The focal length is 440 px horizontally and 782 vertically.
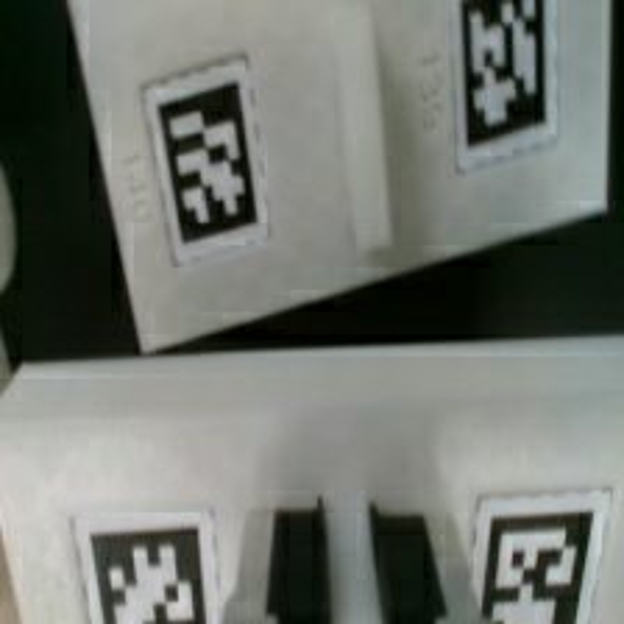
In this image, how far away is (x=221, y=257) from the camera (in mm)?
114

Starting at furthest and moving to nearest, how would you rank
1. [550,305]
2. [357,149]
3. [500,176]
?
[550,305] → [500,176] → [357,149]

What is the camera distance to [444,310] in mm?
132

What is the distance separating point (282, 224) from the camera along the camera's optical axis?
0.371ft

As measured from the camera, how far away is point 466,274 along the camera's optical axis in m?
0.130

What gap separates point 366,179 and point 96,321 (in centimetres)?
8.5

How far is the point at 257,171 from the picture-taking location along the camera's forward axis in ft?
0.362

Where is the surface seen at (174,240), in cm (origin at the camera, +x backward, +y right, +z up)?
(-11.3, -3.6, 1.0)

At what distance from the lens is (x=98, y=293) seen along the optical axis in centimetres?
12.8

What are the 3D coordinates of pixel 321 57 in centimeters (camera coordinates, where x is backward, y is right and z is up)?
(-10.5, 0.1, 3.4)

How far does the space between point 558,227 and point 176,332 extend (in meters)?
0.109

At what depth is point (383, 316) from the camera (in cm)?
13.1

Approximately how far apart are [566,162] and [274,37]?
0.076 meters

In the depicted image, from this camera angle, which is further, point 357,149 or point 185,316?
point 185,316

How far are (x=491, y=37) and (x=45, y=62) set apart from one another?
11.2cm

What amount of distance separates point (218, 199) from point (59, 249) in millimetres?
50

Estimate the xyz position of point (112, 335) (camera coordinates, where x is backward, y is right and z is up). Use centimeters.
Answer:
(-13.0, -6.0, -0.5)

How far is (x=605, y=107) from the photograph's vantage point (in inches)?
4.42

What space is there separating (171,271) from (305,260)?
35 millimetres

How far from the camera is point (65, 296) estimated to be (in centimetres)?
12.7

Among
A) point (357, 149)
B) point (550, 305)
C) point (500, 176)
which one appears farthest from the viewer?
point (550, 305)

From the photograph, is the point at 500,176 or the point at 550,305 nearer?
the point at 500,176

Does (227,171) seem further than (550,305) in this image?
No
